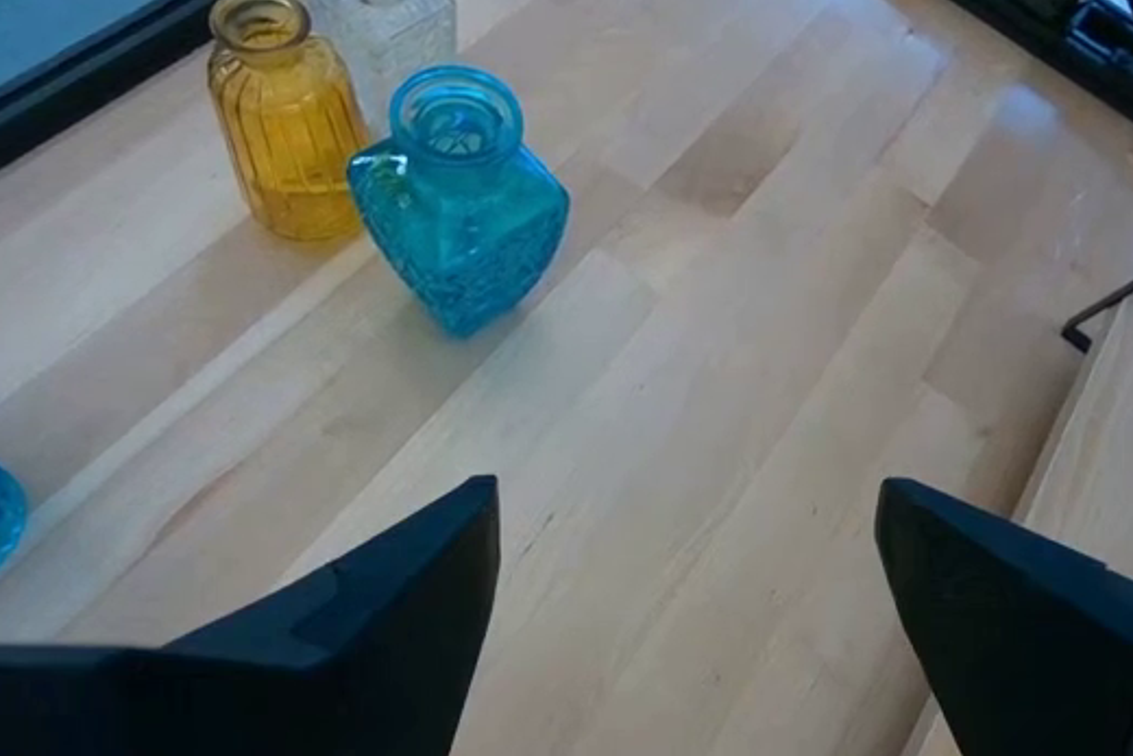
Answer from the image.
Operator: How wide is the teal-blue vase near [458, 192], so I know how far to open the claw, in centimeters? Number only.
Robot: 7.5
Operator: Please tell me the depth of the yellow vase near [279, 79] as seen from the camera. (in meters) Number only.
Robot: 0.281
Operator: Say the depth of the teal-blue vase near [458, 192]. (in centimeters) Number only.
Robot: 26.5
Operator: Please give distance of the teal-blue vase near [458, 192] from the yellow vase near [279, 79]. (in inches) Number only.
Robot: 3.6
